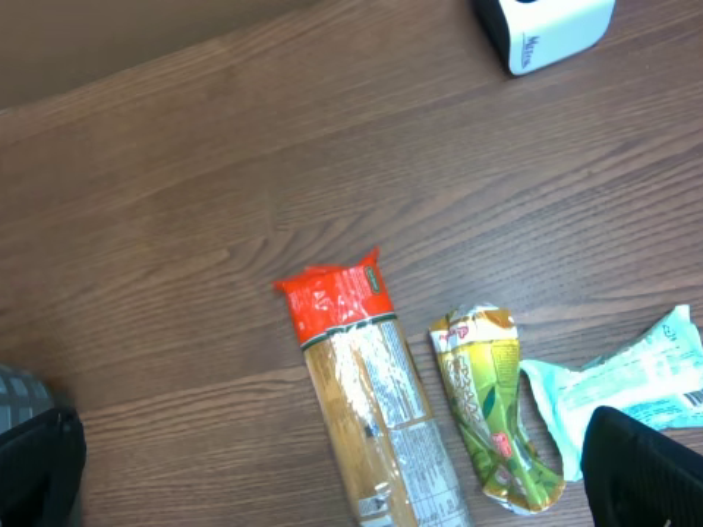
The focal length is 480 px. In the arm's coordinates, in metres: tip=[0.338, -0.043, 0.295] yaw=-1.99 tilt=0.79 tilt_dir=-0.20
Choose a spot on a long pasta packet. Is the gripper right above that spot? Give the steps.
Long pasta packet: pixel (393, 461)
Spot straight below the gripper: (401, 422)
Gap right in the image ~ -0.007 m
Gap up in the image ~ -0.026 m
Image right, in the arm's axes = (cos(yaw), sin(yaw)) = (cos(-1.99), sin(-1.99)) = (-0.407, -0.913)
Image up, in the arm's axes = (-sin(yaw), cos(yaw)) = (0.913, -0.407)
Move = gap right * image right + gap up * image up = -0.007 * (-0.407, -0.913) + (-0.026) * (0.913, -0.407) = (-0.021, 0.017) m
Target = tip + move = (0.338, -0.043) + (-0.021, 0.017) = (0.317, -0.026) m
Length of the move = sqrt((-0.021)**2 + 0.017**2) = 0.027 m
Lined up (within 0.02 m)? 0.027 >= 0.02, so no
